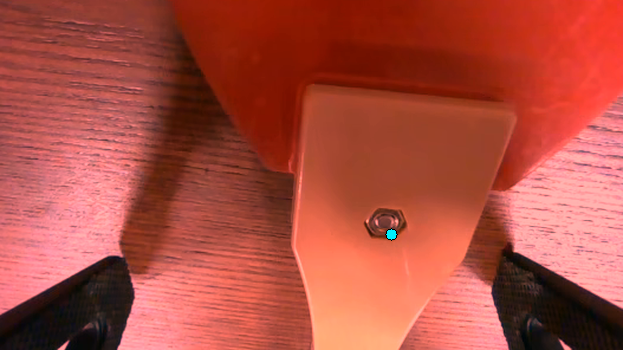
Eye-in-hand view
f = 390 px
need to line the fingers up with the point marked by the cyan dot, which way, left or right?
right
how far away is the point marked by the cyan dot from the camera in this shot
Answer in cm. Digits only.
7
